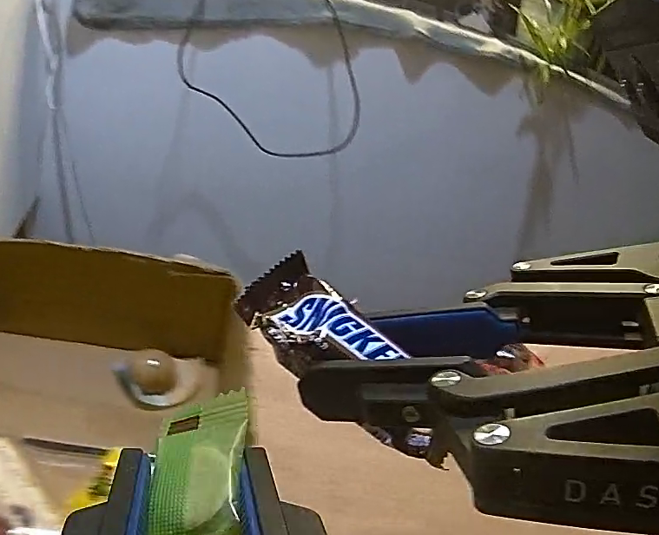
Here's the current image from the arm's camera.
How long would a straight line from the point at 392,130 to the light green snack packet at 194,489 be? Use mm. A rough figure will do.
approx. 679mm
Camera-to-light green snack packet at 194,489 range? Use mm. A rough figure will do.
approx. 101mm
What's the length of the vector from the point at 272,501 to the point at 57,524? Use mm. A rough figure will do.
approx. 117mm
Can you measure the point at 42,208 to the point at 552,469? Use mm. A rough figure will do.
approx. 753mm
